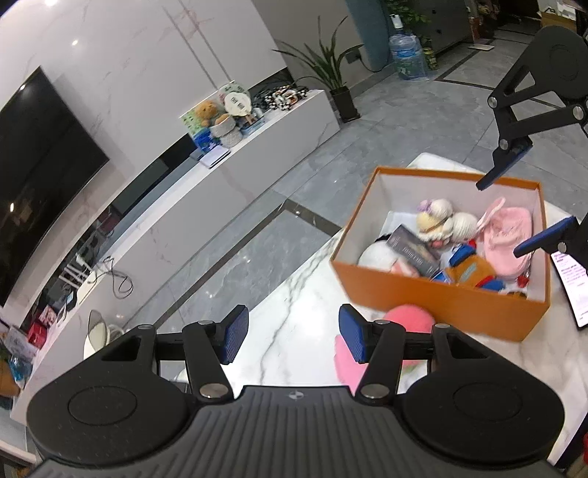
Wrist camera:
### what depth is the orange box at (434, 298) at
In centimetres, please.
That's 30.7 centimetres.

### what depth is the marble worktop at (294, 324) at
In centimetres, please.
That's 46.8 centimetres.

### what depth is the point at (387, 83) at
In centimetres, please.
That's 187.2 centimetres.

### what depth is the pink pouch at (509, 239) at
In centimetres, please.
That's 33.0 centimetres.

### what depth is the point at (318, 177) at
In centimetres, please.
That's 142.6 centimetres.

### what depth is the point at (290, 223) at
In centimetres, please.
That's 128.6 centimetres.

